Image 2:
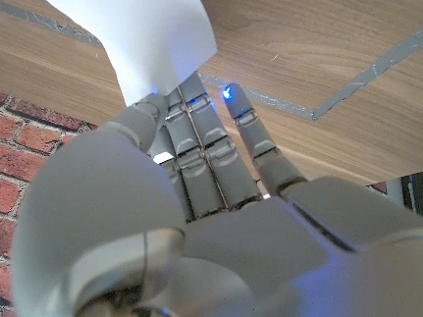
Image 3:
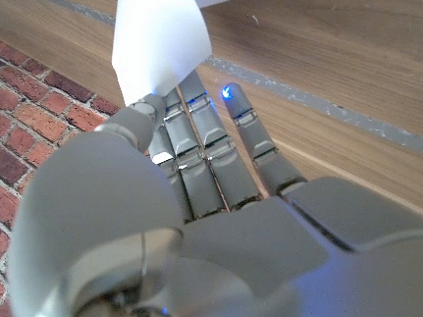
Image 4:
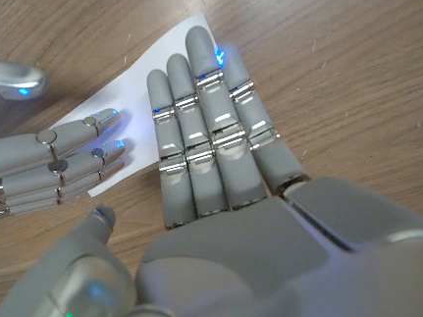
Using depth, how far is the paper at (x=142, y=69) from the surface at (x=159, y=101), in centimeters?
8.4
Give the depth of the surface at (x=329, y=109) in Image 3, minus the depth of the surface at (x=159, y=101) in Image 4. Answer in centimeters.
16.0
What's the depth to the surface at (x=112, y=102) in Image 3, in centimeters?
56.9
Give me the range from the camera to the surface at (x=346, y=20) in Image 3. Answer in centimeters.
20.8
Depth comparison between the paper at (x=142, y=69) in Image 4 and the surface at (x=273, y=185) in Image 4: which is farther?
paper at (x=142, y=69) in Image 4
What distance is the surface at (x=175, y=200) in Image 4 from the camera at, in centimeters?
10.2
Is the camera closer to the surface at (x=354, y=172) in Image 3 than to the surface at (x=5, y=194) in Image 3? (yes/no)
yes
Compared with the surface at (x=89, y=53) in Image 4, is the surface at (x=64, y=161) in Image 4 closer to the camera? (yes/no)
yes
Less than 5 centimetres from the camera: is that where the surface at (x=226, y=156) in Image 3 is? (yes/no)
no
